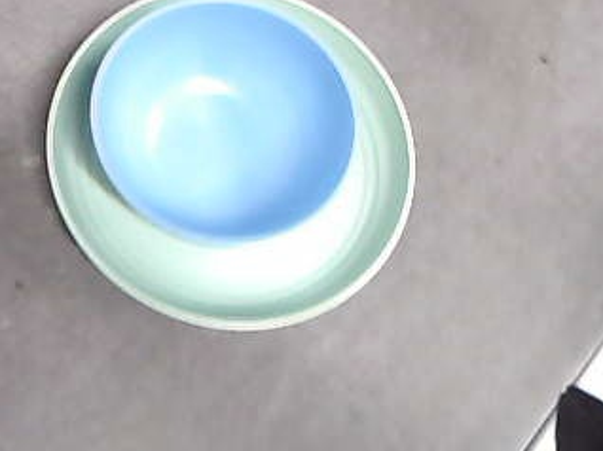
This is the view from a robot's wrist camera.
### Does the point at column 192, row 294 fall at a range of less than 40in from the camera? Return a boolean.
True

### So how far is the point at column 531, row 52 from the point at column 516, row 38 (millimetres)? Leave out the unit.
13

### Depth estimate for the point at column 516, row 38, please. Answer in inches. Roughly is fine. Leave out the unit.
22

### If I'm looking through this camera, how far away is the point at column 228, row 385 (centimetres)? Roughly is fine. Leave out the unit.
45

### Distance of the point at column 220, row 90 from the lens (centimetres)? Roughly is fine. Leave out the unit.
49

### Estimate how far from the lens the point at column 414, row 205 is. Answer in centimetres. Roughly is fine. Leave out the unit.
50

